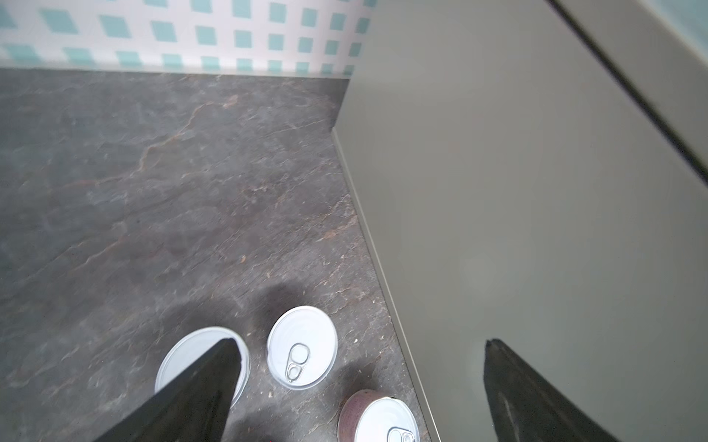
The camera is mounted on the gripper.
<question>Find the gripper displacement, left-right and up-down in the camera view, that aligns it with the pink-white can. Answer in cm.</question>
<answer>right 2.1, then down 21.1</answer>
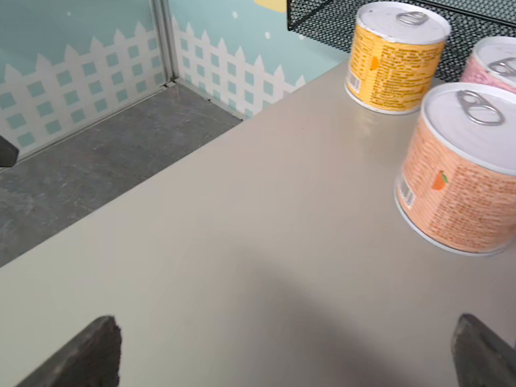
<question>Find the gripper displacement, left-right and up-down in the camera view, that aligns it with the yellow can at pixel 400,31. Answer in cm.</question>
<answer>right 9.2, then up 4.3</answer>
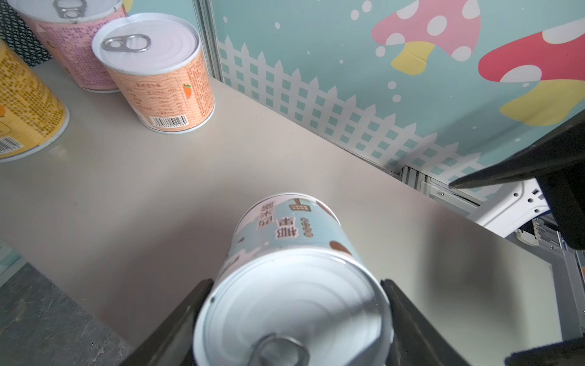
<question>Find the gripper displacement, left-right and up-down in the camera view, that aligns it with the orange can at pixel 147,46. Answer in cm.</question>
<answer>left 11.4, then up 10.1</answer>
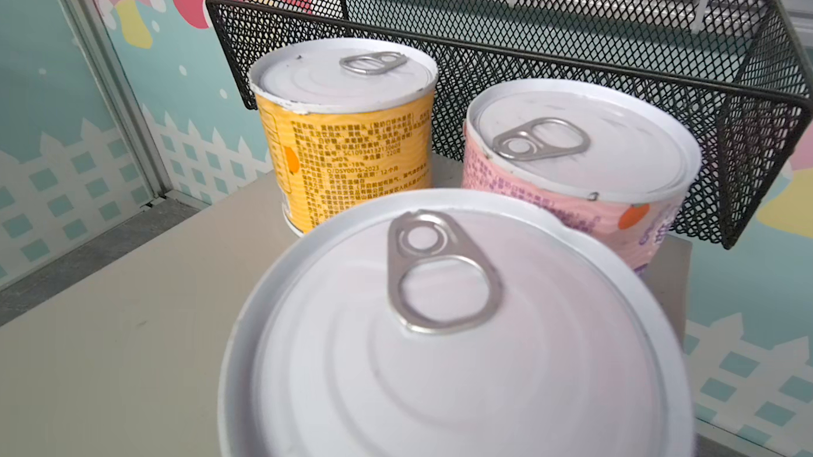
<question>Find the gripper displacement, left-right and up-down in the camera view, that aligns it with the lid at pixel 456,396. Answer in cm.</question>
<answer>right 0.2, then up 3.7</answer>
